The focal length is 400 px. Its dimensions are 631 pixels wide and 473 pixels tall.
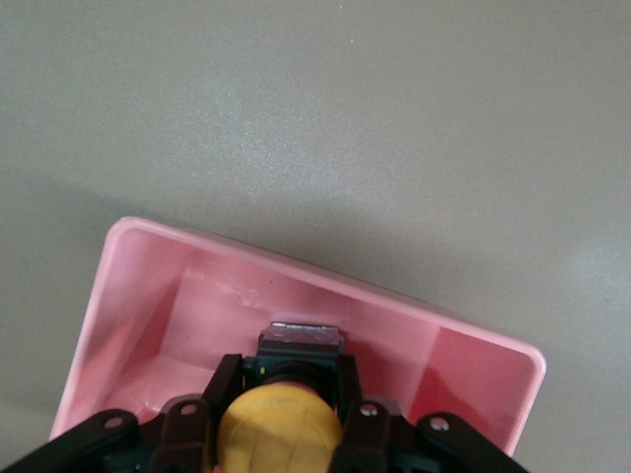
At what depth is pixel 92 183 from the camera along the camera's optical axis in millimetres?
189

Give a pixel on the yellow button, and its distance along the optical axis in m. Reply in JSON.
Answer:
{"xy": [279, 433], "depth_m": 0.118}

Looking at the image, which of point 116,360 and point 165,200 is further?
point 165,200

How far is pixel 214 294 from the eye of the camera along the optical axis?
19.3cm

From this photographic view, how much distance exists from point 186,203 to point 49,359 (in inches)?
4.02

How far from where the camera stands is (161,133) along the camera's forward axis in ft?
0.62

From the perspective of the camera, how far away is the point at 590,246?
19.9cm

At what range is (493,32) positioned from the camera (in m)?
0.19

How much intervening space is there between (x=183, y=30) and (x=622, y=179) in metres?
0.22

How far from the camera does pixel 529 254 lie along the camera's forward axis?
19.8 centimetres

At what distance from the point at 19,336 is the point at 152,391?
2.73 inches

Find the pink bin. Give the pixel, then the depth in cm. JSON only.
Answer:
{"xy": [296, 306], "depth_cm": 19.5}

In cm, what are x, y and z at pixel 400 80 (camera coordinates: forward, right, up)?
(18.9, 4.0, 7.4)

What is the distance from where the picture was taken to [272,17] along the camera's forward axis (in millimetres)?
184

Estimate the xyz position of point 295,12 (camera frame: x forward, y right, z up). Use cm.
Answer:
(18.4, -0.9, 10.4)

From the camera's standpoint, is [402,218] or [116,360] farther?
[402,218]

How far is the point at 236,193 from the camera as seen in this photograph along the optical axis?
7.52 inches

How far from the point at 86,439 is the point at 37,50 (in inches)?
6.81

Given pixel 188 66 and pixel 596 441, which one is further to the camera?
pixel 596 441
